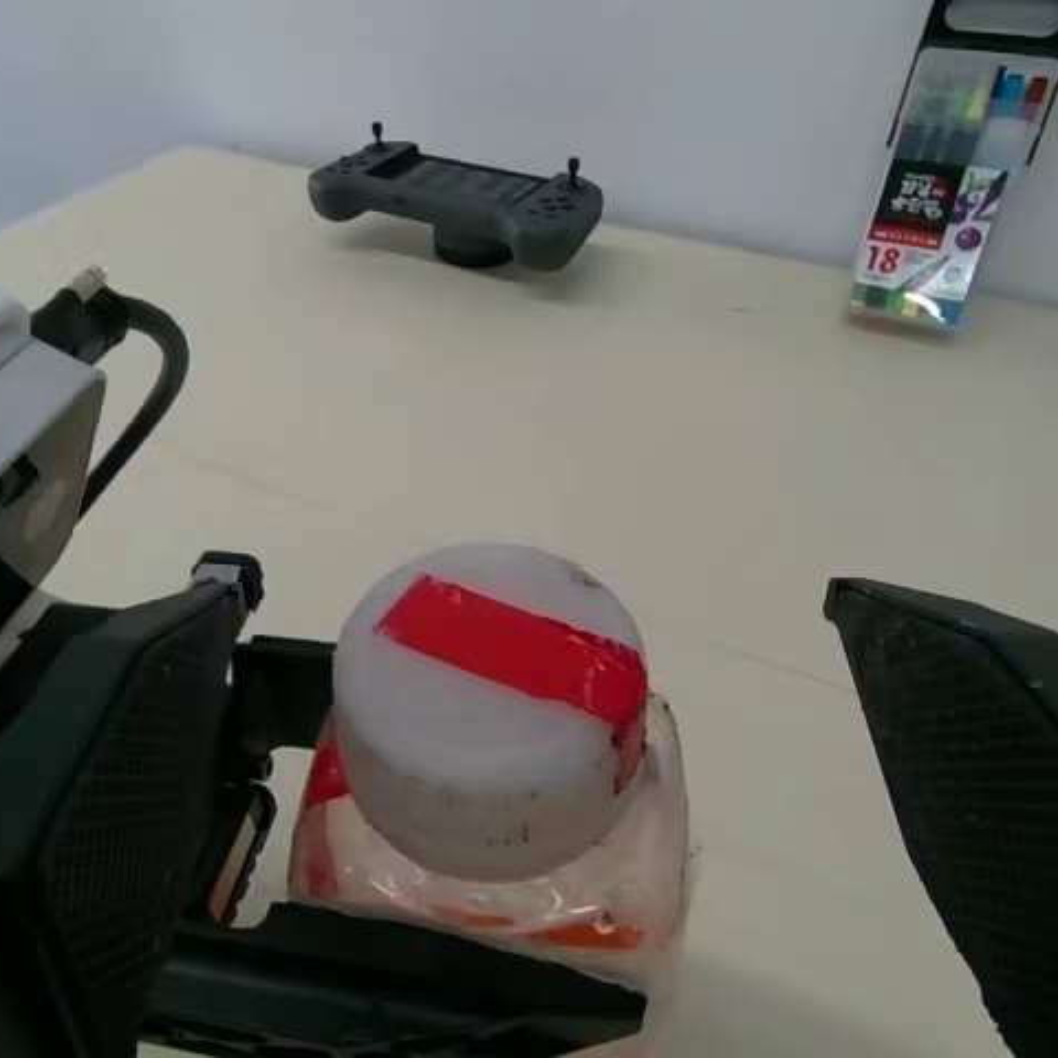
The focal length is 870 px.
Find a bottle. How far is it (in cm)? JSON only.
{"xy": [497, 783], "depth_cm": 9.9}
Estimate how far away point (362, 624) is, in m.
0.115
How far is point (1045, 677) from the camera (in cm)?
7.1
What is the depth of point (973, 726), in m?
0.076
